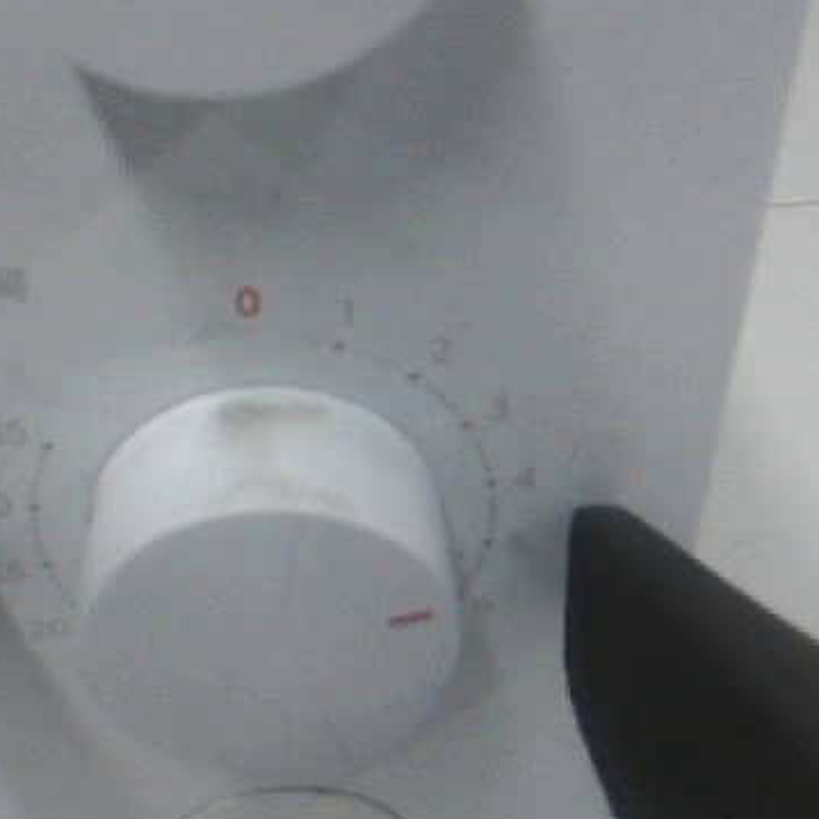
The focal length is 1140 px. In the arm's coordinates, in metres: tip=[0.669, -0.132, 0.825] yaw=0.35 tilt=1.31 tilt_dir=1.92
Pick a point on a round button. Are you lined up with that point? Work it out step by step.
Round button: at (272, 601)
Spot straight below the gripper: (291, 680)
Error right in the image ≈ -0.002 m
Error up in the image ≈ -0.002 m
Image right, in the arm's axes = (cos(yaw), sin(yaw)) = (cos(0.35), sin(0.35)) = (0.939, 0.343)
Image up, in the arm's axes = (-sin(yaw), cos(yaw)) = (-0.343, 0.939)
Move = error right · image right + error up · image up = -0.002 · (0.939, 0.343) + (-0.002) · (-0.343, 0.939) = (-0.001, -0.003) m
Goal = tip + move = (0.669, -0.132) + (-0.001, -0.003) = (0.668, -0.135) m
Distance to move = √((-0.001)² + (-0.003)²) = 0.003 m
Lined up (within 0.02 m)? 0.003 < 0.02, so yes
